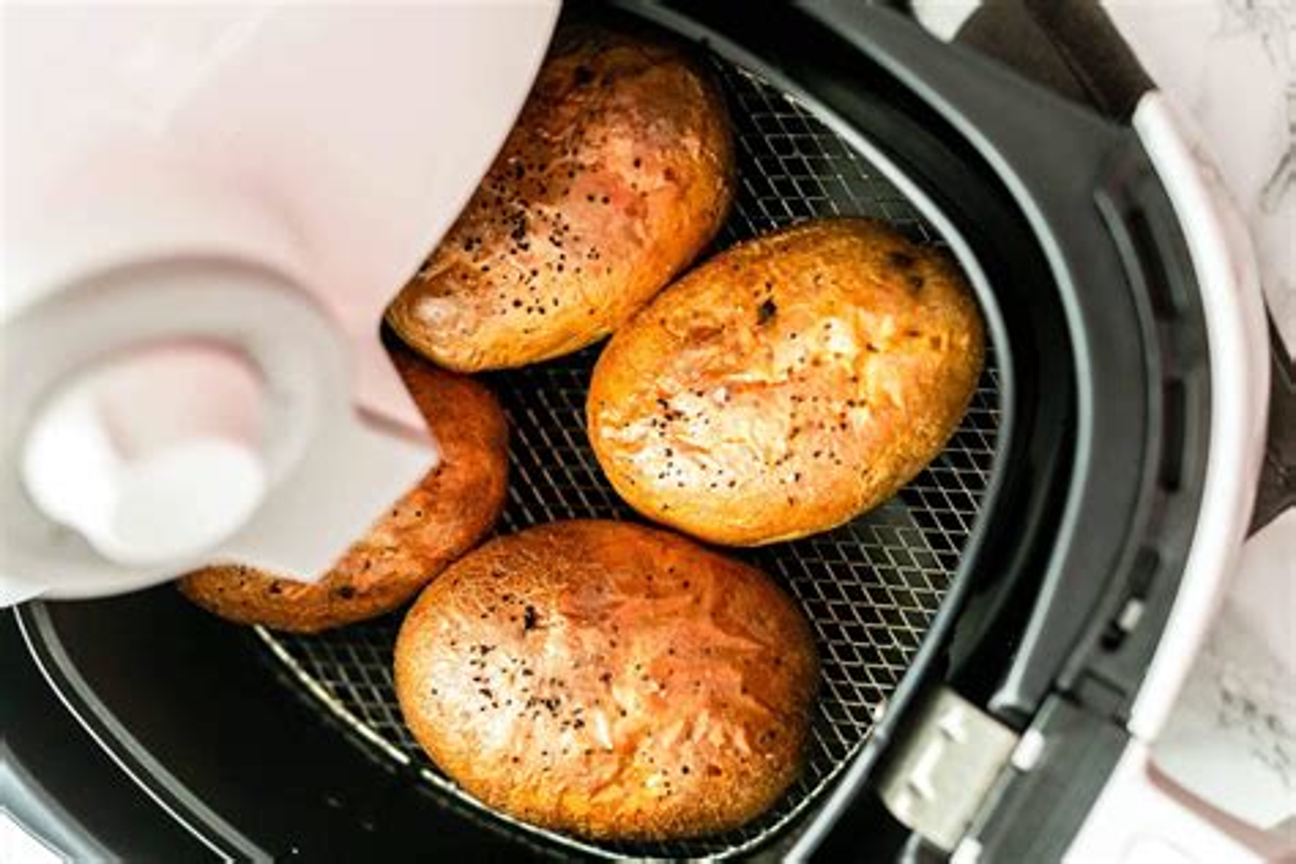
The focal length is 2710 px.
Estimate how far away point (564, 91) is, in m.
0.678
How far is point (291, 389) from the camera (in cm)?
60.1
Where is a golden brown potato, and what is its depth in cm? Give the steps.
Location: (611, 682)
Edges: (397, 649), (807, 709)
Apparent size = sqrt((807 - 397)**2 + (709 - 649)**2) = 414 px
True size ~ 10.5 cm
Distance from the camera = focal length * true size / apparent size = 2710 * 10.5 / 414 = 68.7 cm
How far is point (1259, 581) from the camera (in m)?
0.710
